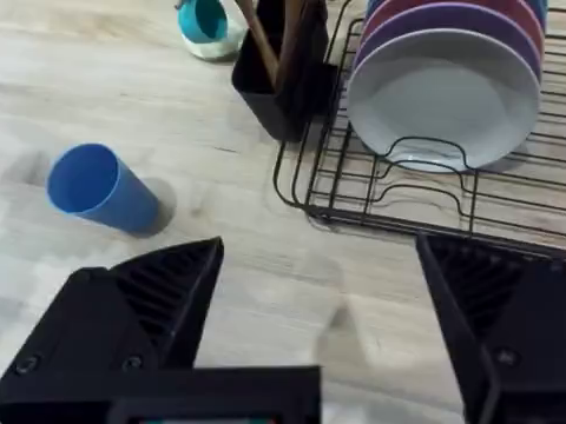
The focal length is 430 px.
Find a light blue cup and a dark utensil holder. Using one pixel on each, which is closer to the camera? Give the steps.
Light blue cup: pixel (203, 18), depth ≈ 51.0 cm
Dark utensil holder: pixel (283, 110), depth ≈ 41.6 cm
Compare the depths: 41.6 < 51.0
Closer: dark utensil holder
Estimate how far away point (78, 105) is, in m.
0.580
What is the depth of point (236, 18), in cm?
57.0
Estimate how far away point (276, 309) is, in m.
0.455
